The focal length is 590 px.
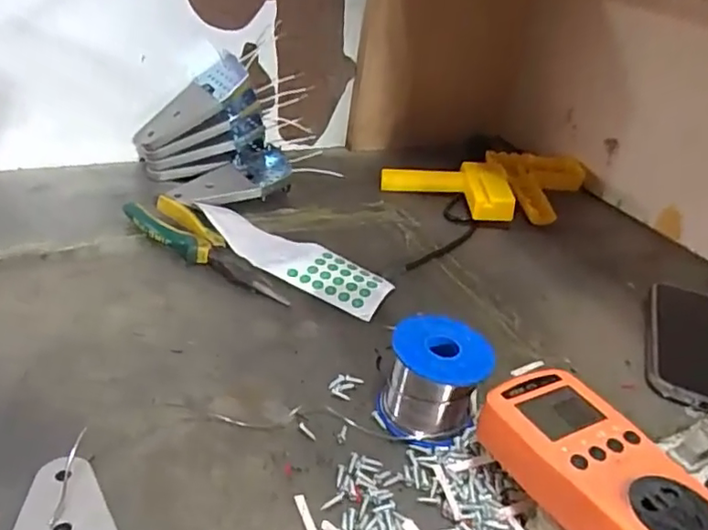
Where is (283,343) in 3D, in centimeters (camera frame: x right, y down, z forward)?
(-5.5, 6.0, 44.5)

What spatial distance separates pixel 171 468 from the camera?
34.0 cm

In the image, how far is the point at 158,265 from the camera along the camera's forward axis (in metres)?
0.502

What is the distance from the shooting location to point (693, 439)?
0.357 meters

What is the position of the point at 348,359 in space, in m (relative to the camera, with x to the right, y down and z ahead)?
(-0.005, 0.070, 0.438)

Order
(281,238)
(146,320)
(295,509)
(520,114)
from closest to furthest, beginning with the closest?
(295,509) < (146,320) < (281,238) < (520,114)

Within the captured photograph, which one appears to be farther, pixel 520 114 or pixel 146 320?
pixel 520 114

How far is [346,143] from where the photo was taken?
0.789 metres

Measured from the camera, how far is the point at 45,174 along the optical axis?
61.2 cm

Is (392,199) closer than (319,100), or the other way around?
(392,199)

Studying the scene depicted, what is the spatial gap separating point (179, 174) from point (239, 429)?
1.195ft

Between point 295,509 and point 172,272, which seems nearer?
point 295,509

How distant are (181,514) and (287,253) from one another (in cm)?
26.6

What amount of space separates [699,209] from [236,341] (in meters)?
0.501

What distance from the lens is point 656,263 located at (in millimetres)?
632

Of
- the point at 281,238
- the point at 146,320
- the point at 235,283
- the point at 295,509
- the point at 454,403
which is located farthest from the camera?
the point at 281,238

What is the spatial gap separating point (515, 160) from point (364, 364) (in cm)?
43.3

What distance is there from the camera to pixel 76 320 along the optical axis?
1.404ft

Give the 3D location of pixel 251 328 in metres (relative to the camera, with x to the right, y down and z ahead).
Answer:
(-0.082, 0.050, 0.456)

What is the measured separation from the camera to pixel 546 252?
0.616 metres

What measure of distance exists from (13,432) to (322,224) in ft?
1.169

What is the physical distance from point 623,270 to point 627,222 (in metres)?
0.110

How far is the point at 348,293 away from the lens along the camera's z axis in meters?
0.498
